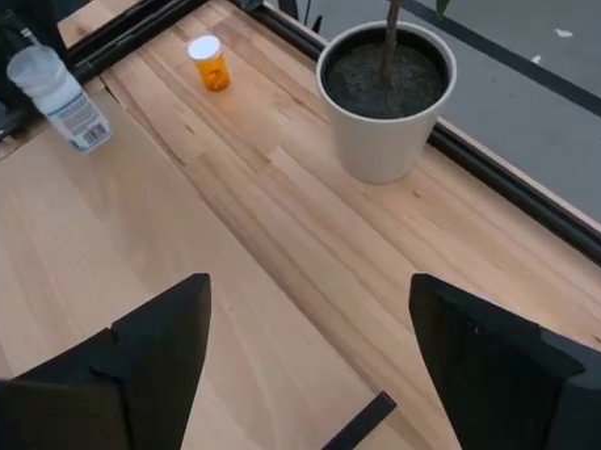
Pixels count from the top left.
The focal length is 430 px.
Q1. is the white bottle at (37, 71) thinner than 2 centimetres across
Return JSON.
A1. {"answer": false}

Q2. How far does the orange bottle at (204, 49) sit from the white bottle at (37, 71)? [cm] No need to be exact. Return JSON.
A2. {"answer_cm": 29}

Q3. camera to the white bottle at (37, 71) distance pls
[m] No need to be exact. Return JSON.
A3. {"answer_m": 0.32}

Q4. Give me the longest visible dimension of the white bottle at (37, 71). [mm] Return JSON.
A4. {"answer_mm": 97}

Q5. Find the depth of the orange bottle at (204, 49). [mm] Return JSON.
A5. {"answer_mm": 571}

